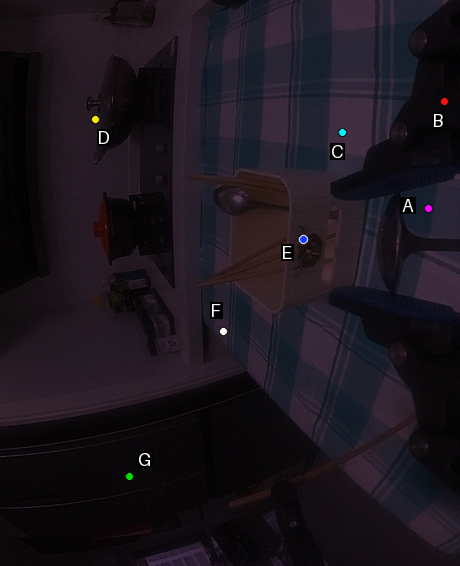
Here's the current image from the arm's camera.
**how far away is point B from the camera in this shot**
roughly 0.054 meters

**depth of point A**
roughly 0.280 meters

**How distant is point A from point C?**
roughly 0.158 meters

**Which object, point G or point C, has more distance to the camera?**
point G

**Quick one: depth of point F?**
roughly 0.836 meters

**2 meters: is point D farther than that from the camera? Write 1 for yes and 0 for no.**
0

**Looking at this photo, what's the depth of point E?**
roughly 0.325 meters

